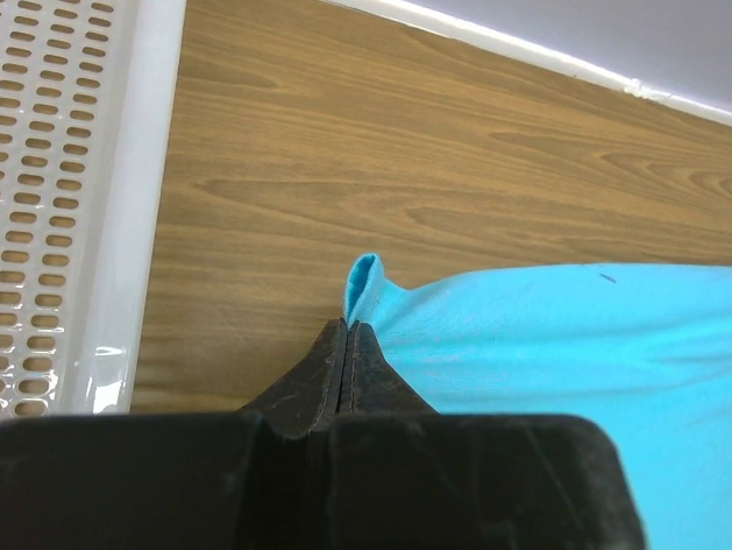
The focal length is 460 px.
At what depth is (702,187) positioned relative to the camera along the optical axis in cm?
37.4

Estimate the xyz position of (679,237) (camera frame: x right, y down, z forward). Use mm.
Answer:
(244, -30, 351)

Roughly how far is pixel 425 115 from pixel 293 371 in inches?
9.65

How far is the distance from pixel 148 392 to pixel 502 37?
338 millimetres

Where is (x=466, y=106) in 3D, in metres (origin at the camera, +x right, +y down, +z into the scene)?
(0.069, -0.117, 0.316)

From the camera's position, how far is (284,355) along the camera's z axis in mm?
237

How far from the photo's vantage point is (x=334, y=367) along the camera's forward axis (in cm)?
10.1

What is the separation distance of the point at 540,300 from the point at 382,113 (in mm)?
155

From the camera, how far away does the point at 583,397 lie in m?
0.29

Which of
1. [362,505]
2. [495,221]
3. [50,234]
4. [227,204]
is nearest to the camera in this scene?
[362,505]

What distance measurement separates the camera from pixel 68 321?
0.21 m

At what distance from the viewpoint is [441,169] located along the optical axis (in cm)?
29.6

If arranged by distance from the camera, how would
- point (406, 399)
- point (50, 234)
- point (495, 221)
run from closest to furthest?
point (406, 399), point (50, 234), point (495, 221)

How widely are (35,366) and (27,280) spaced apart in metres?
0.04

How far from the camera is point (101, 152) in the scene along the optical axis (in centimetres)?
22.9

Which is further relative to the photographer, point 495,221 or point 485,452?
point 495,221

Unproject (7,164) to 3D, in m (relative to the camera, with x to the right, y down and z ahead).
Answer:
(-0.169, -0.052, 0.214)

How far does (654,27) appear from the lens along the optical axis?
33.9 centimetres

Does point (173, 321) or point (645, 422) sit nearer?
point (173, 321)

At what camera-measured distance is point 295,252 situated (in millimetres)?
253

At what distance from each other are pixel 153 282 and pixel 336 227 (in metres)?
0.10

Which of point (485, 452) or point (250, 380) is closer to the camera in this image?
point (485, 452)

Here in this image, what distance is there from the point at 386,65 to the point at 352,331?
232 millimetres
